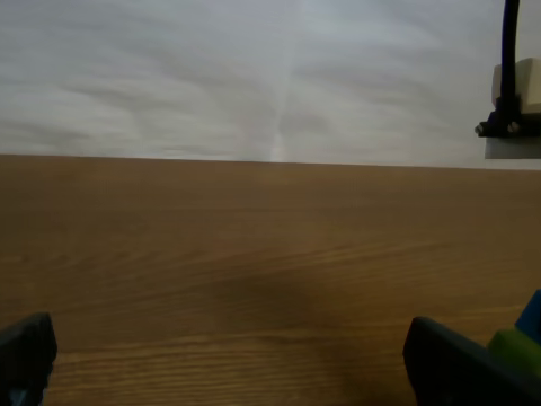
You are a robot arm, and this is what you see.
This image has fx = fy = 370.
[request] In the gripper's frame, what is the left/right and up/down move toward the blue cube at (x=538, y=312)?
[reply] 6.5 inches right, then 2.6 inches down
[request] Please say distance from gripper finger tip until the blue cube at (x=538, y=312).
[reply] around 7.8 inches
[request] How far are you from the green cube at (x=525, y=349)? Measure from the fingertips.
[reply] around 8.1 inches
